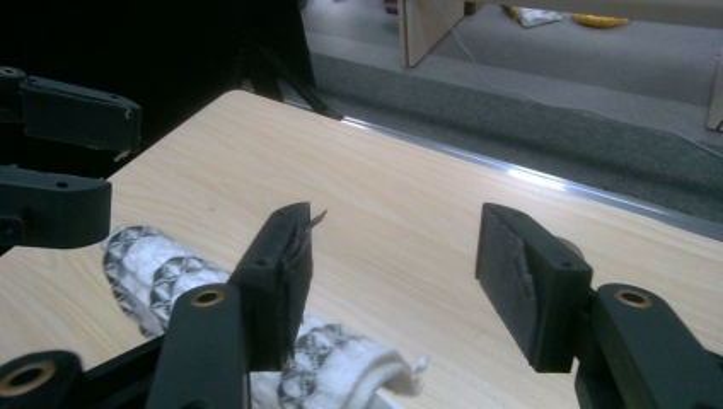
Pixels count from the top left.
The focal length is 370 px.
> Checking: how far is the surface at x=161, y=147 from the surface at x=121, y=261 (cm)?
About 44.5 cm.
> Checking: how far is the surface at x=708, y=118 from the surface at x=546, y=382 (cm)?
About 151.9 cm.
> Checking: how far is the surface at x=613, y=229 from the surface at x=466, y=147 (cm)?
About 104.0 cm.
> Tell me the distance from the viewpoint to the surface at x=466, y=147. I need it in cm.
About 136.0 cm.
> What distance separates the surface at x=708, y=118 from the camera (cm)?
About 127.6 cm.
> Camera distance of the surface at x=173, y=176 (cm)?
About 50.0 cm.
